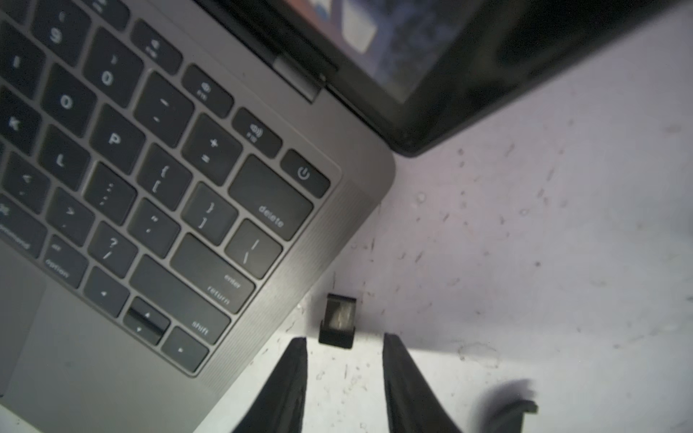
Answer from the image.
(1) Fingertips: closer than 20 centimetres to the laptop? Answer yes or no.
Solution: Yes
